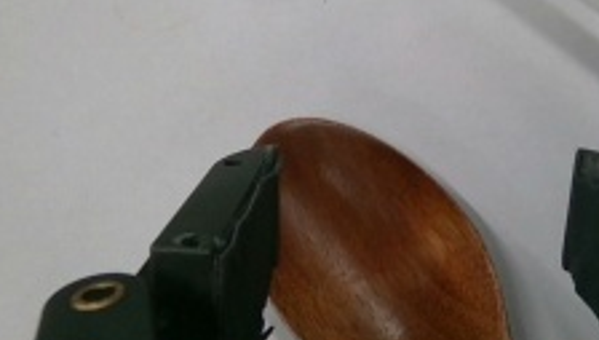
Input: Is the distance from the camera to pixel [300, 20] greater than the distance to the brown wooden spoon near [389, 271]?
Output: Yep
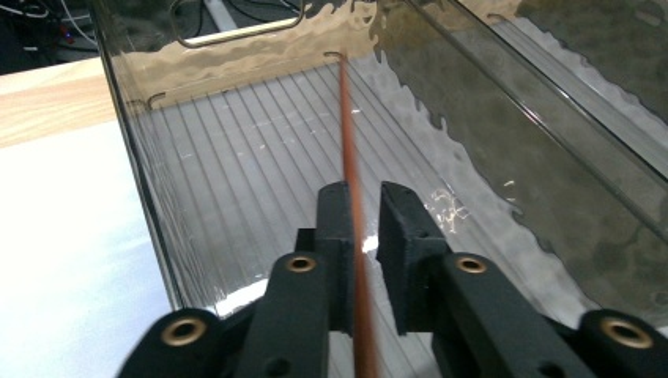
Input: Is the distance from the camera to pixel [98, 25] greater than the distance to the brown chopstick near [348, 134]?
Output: Nope
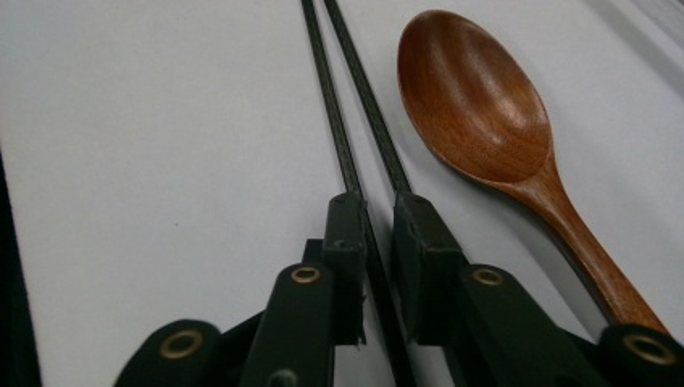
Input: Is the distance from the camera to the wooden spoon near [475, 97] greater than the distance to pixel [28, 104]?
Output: Nope
